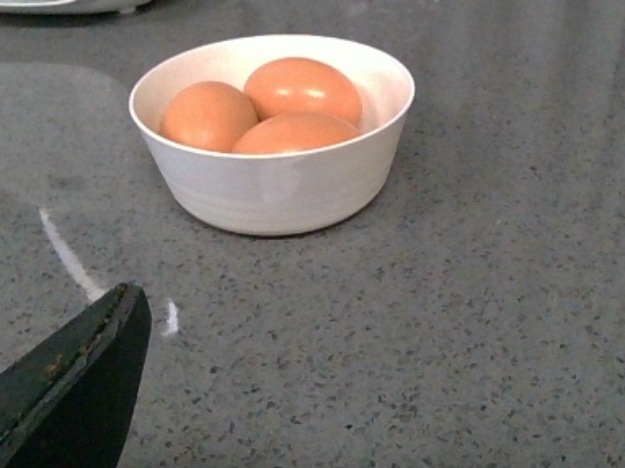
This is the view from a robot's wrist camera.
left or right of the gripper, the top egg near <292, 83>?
Left
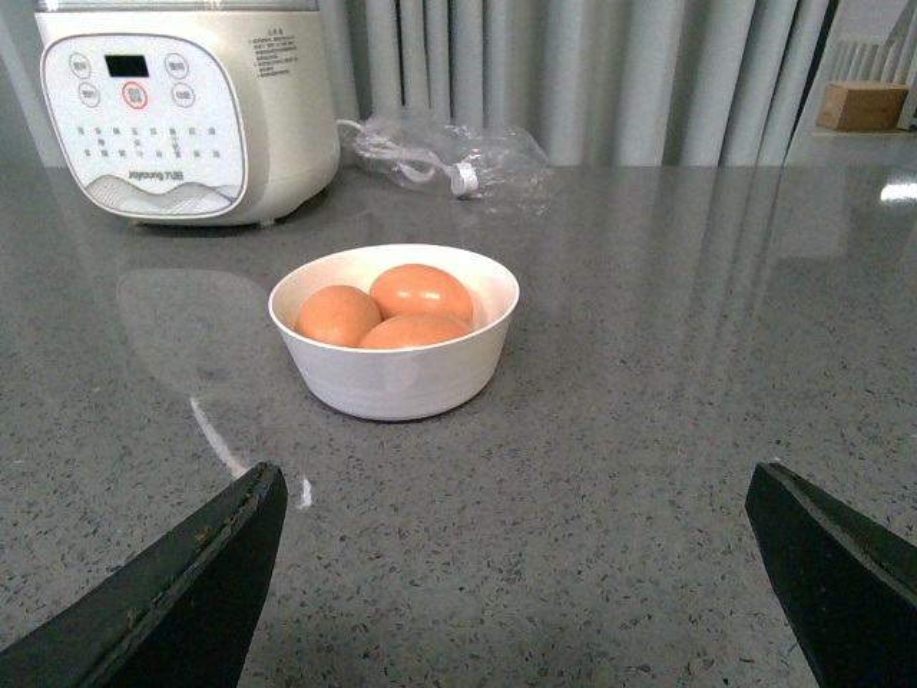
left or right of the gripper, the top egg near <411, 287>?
Left
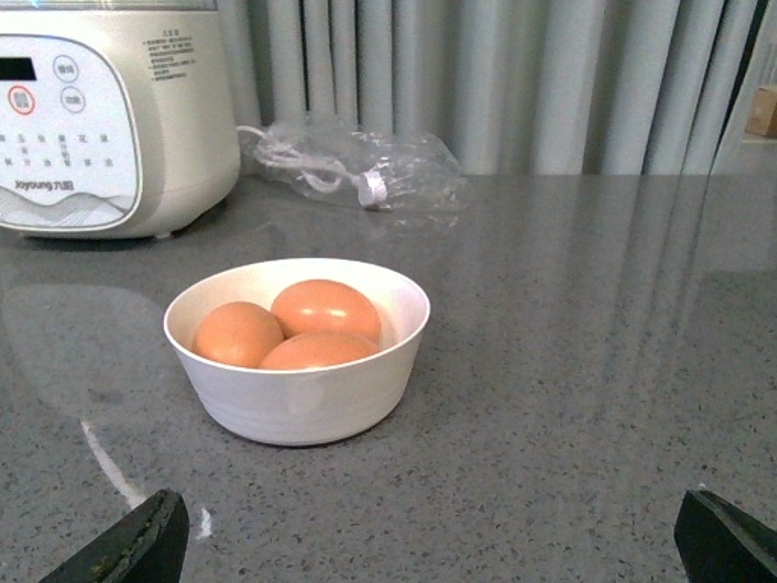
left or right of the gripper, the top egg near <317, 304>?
Left
